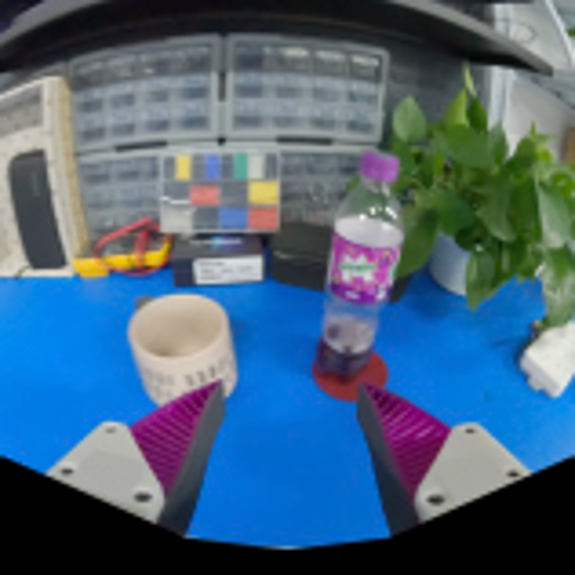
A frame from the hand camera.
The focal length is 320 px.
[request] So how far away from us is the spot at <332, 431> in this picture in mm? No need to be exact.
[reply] Roughly 293 millimeters.
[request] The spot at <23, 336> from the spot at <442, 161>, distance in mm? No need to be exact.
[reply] Roughly 653 millimeters.
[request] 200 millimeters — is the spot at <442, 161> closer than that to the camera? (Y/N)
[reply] N
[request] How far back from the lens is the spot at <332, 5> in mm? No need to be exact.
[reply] Around 326 millimeters.
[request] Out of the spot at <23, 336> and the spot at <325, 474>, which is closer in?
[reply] That's the spot at <325, 474>.
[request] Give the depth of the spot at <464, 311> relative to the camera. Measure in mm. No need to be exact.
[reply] 443 millimeters.
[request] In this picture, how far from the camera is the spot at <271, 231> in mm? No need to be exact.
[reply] Around 501 millimeters.
